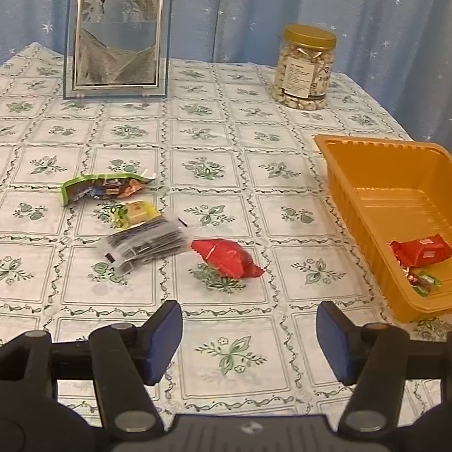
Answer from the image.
The estimated width of the red packet near (x=221, y=253) is 0.029 m.
